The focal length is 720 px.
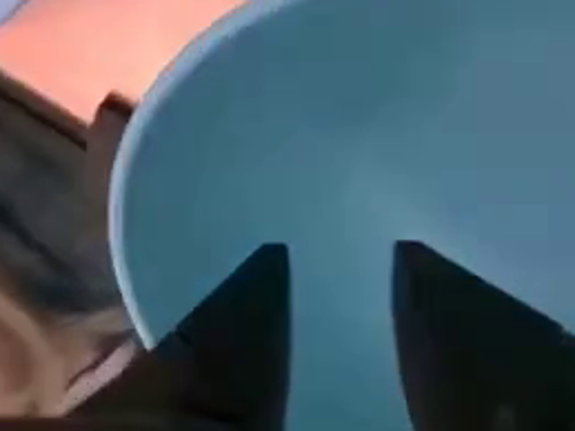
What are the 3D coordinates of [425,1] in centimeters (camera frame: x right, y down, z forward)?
(2.8, -4.4, 14.3)

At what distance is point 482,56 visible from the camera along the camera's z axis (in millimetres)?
162

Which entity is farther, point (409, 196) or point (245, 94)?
point (409, 196)

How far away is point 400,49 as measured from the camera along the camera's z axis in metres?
0.156

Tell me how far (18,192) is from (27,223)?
3.3 centimetres

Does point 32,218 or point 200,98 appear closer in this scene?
point 200,98

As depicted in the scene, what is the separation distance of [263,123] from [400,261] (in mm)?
62

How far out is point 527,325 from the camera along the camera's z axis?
0.078 m

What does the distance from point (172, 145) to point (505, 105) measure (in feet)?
0.277

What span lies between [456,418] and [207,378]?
30 millimetres

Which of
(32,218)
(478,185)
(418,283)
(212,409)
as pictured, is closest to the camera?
(212,409)

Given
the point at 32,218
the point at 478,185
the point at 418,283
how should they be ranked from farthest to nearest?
the point at 32,218, the point at 478,185, the point at 418,283

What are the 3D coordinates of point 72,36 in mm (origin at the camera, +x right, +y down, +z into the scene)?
(-65, -54, 210)

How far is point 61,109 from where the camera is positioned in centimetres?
23.6

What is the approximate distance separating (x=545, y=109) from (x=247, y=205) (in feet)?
0.240

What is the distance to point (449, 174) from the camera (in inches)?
7.50

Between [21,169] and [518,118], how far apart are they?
487 mm

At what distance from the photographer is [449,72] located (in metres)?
0.166

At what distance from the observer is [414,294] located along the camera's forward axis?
9.2cm

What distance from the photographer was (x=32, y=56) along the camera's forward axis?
22.3cm

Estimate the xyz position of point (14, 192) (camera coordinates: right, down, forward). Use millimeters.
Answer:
(-231, -20, 601)

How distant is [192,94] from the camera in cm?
11.4
